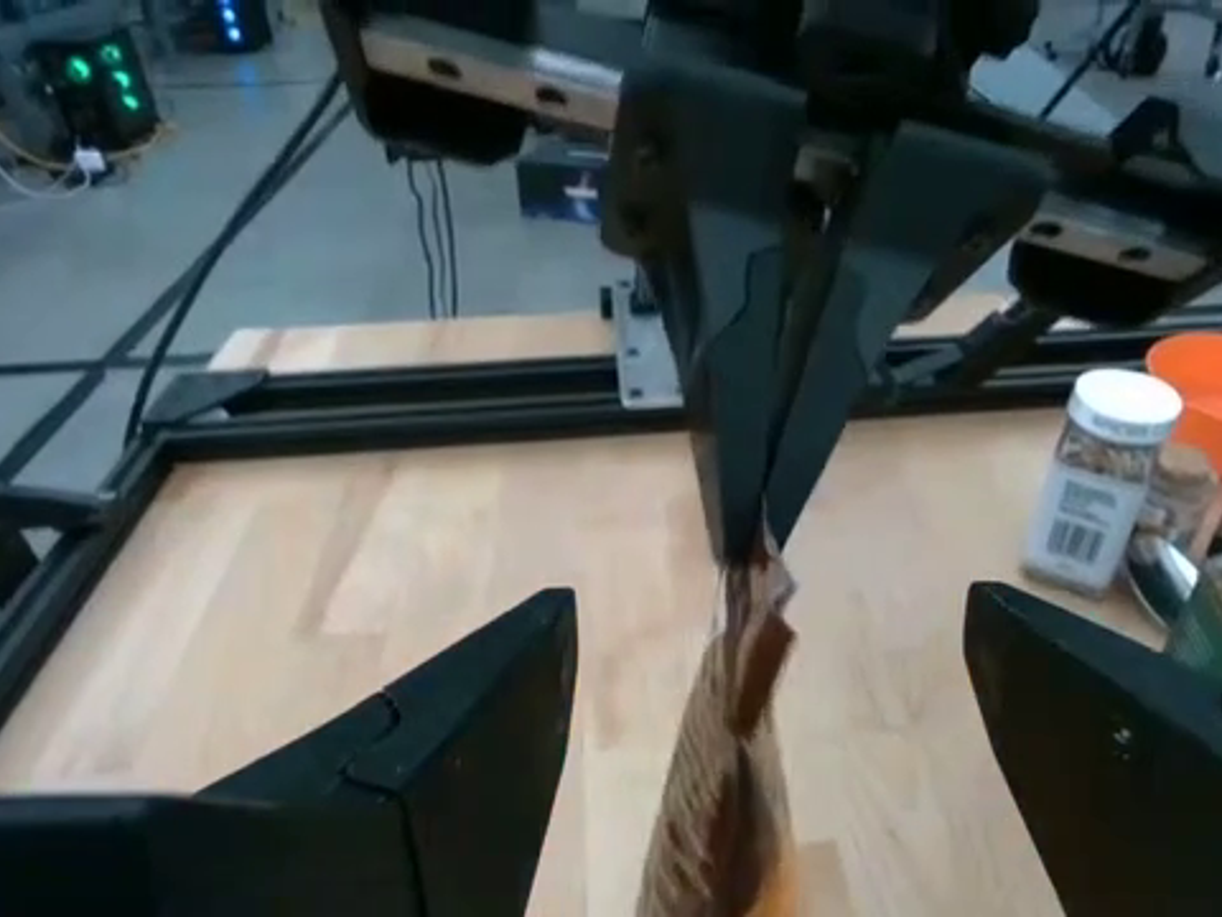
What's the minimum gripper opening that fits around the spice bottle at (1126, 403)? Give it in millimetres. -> 43
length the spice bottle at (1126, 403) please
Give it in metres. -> 0.108
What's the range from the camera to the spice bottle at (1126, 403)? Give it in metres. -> 0.366
